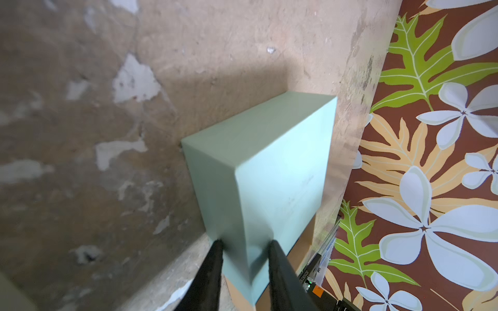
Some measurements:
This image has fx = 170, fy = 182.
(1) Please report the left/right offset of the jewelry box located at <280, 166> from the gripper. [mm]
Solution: Right: 15 mm.
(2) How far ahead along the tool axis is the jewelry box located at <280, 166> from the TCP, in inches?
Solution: 0.2 in.
